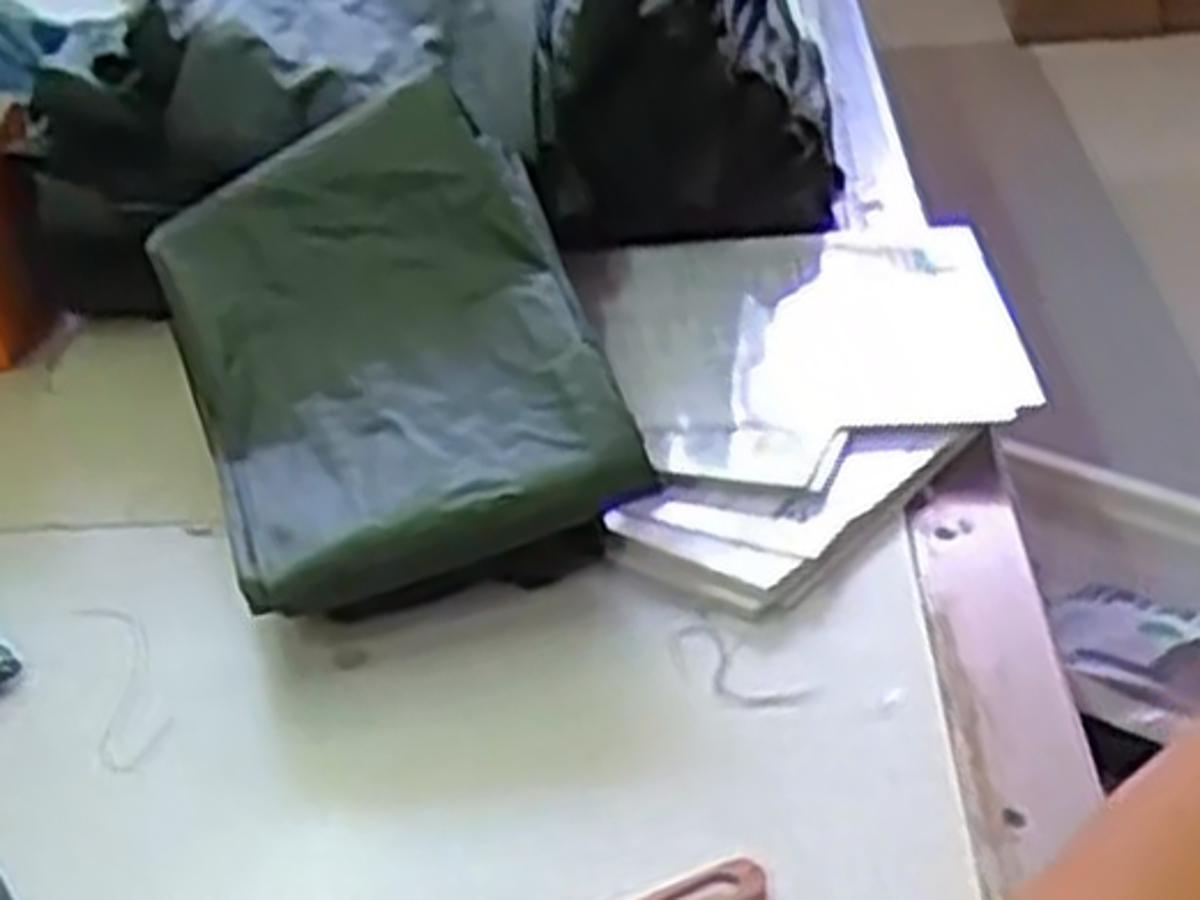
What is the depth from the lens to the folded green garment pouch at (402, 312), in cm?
81.6
